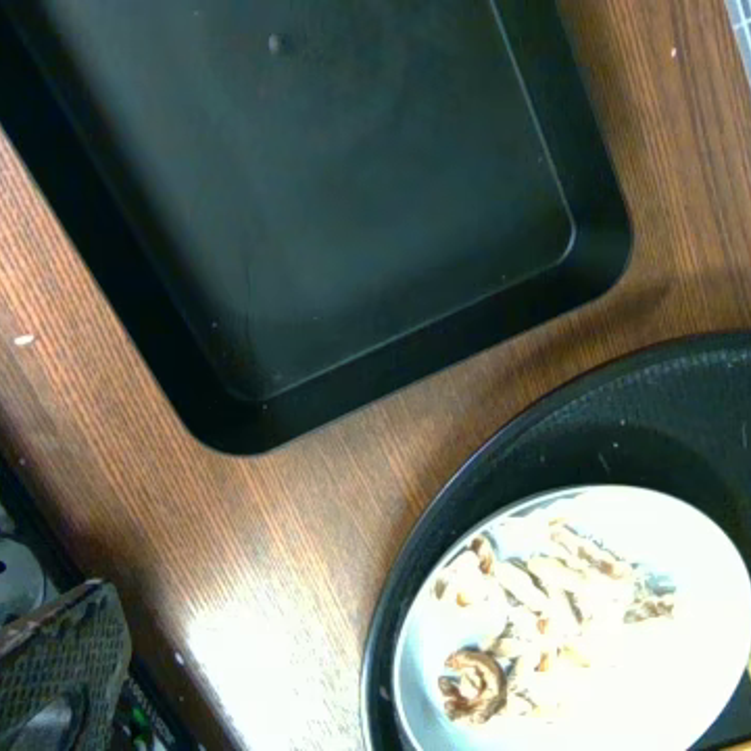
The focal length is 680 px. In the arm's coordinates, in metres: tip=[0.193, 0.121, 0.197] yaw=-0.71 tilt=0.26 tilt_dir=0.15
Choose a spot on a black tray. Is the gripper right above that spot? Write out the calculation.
Black tray: at (320, 165)
Going straight down, the gripper lands at: (373, 332)
Gap right in the image ≈ -0.020 m
Gap up in the image ≈ 0.070 m
Image right, in the arm's axes = (cos(yaw), sin(yaw)) = (cos(-0.71), sin(-0.71)) = (0.758, -0.652)
Image up, in the arm's axes = (-sin(yaw), cos(yaw)) = (0.652, 0.758)
Move = gap right × image right + gap up × image up = -0.020 × (0.758, -0.652) + 0.070 × (0.652, 0.758) = (0.030, 0.066) m
New position = tip + move = (0.193, 0.121) + (0.030, 0.066) = (0.223, 0.187) m
Distance to move = √(0.030² + 0.066²) = 0.072 m
Lined up (within 0.02 m)? 0.072 ≥ 0.02, so no
